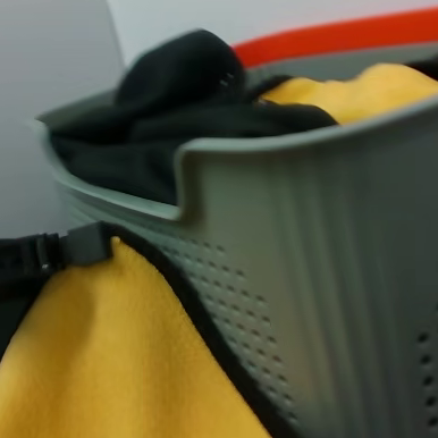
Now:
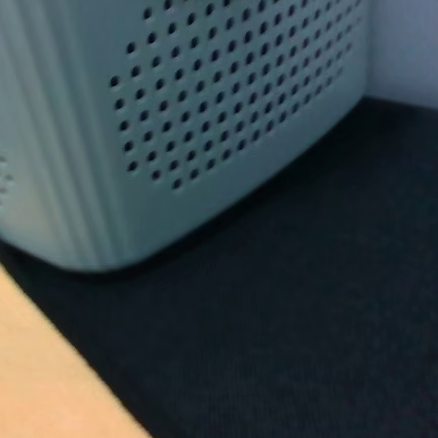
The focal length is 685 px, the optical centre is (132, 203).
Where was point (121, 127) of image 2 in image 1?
[426, 382]
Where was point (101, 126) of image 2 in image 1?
[405, 379]
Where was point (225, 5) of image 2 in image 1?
out of view
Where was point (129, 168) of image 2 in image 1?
[430, 423]
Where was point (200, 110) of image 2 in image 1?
out of view
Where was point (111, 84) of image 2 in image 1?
[419, 339]
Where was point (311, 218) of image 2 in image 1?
out of view
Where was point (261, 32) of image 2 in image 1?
out of view
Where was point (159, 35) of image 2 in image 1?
out of view
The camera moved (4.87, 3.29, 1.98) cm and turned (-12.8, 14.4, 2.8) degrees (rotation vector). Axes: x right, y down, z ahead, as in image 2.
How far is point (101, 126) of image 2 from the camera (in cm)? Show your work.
Match in image 1: (405, 379)
Lens distortion: small
With the camera's turn undone = (405, 379) rotated by (12.8, -14.4, -2.8) degrees = (219, 207)
Parallax in x = 219 - 101 = 118 px
Pixels from centre = 219 - 132 = 87 px
Depth = (focal length × move right - pixels from centre × move ahead) / parallax = (685 × 4.87 - 87 × 1.98) / 118 = (3335.95 - 172.26) / 118 = 3163.69 / 118 = 26.8 cm
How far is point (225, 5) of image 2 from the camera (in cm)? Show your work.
Match in image 1: out of view, so can't triangulate
Depth by eye ≈ 28.6 cm
